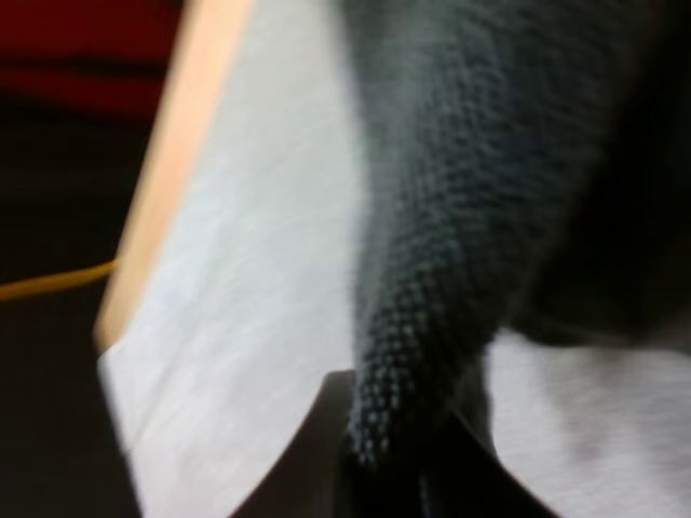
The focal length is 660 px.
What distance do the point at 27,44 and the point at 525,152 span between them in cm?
84.5

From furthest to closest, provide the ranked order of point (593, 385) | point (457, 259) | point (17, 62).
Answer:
1. point (17, 62)
2. point (593, 385)
3. point (457, 259)

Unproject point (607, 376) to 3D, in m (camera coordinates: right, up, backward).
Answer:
(0.060, -0.025, -0.157)

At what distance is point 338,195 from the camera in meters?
0.246

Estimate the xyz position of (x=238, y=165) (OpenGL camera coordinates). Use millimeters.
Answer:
(-55, 49, -314)

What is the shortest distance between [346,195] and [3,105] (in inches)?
35.62

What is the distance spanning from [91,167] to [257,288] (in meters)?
0.815

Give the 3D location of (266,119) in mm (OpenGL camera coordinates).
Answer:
(-38, 65, -286)

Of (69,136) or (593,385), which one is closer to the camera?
(593,385)

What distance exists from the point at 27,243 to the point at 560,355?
3.137 ft

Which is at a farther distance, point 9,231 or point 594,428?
point 9,231

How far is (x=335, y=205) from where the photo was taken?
24.8cm

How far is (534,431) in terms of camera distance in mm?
179

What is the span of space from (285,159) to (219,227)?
8.3cm

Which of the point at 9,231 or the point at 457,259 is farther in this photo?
the point at 9,231

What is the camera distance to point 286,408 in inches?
12.07

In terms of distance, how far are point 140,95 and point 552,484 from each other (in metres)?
0.964

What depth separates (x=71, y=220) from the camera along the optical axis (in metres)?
1.000

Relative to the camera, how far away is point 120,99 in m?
1.008

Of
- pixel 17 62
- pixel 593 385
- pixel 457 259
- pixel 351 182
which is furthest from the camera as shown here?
pixel 17 62

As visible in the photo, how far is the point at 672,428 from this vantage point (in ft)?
0.475

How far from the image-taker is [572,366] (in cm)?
16.6

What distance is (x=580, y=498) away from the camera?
168 millimetres
